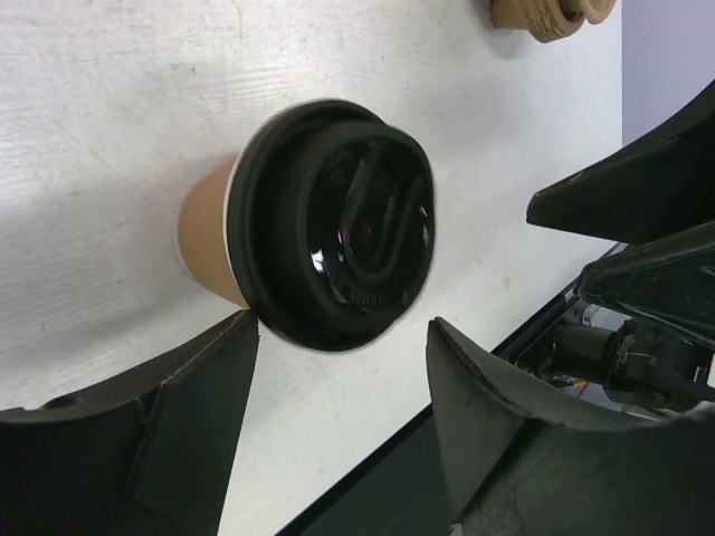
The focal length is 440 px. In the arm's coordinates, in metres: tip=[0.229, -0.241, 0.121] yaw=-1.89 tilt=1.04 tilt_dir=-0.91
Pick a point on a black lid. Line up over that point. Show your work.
Black lid: pixel (331, 211)
Where the gripper would land: (340, 323)
Error right in the picture ≈ -0.008 m
Error up in the picture ≈ 0.037 m
Picture right, in the arm's axes = (cos(yaw), sin(yaw)) = (cos(-1.89), sin(-1.89)) = (-0.314, -0.949)
Picture up, in the arm's axes = (-sin(yaw), cos(yaw)) = (0.949, -0.314)
Move = error right × picture right + error up × picture up = -0.008 × (-0.314, -0.949) + 0.037 × (0.949, -0.314) = (0.038, -0.004) m
Goal = tip + move = (0.229, -0.241) + (0.038, -0.004) = (0.267, -0.245) m
Distance to move = √(0.038² + (-0.004)²) = 0.038 m
Already lined up (within 0.02 m)? 0.038 ≥ 0.02, so no
